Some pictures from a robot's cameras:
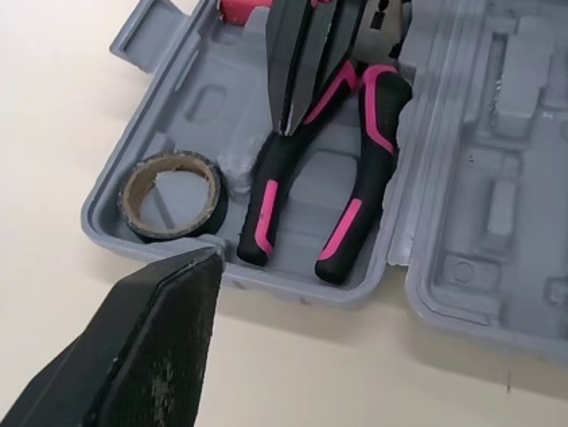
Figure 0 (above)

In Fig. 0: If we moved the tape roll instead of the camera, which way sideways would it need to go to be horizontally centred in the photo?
right
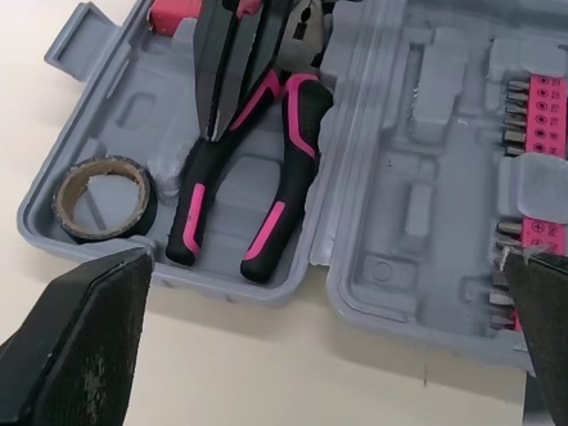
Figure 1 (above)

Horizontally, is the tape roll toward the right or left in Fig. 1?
left
